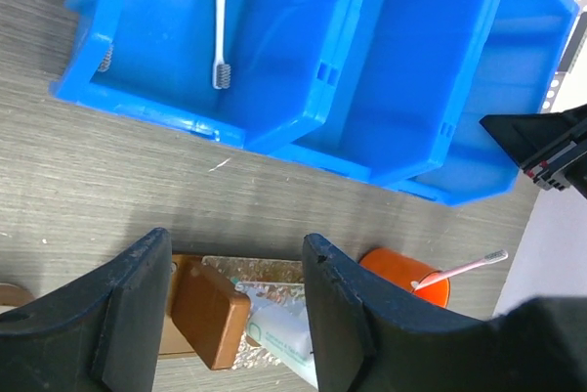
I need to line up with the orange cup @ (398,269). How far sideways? Roughly 18.8 centimeters right.
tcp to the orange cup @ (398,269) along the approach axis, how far The orange cup @ (398,269) is 16.2 centimeters ahead.
